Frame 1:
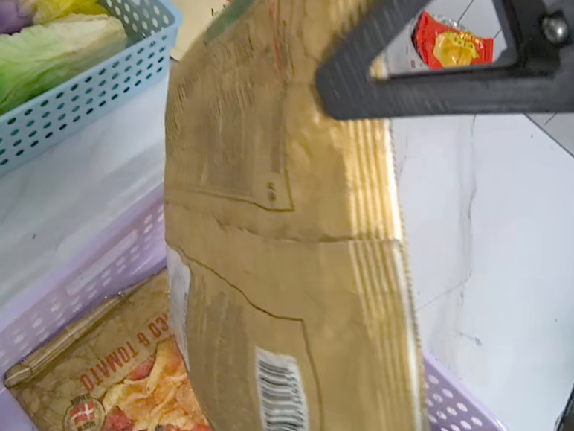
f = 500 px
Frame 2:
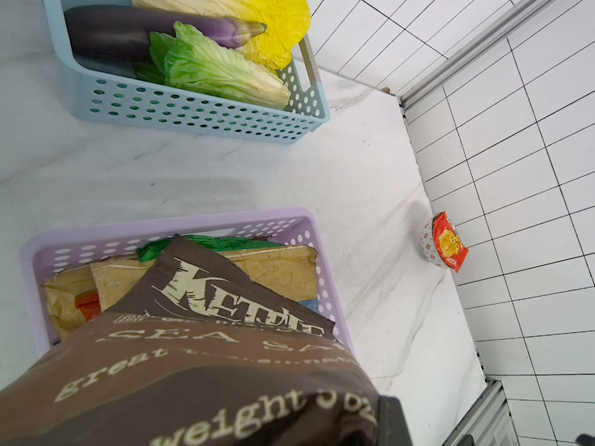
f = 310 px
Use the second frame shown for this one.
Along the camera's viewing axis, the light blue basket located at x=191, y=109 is 39 centimeters out.
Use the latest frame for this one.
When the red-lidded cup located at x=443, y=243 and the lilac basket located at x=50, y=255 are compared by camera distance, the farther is the red-lidded cup.
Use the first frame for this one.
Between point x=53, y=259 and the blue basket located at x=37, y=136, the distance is 11 centimeters.
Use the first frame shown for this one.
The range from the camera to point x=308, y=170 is 14 centimeters.
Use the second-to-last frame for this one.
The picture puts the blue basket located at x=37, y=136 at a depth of 45 centimeters.
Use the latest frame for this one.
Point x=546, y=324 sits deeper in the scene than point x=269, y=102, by 14 centimeters.
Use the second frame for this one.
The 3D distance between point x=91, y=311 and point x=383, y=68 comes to 66 centimeters.
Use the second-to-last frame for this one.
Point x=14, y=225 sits 44 centimeters from the camera.
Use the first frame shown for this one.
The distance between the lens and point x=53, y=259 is 44 centimeters.
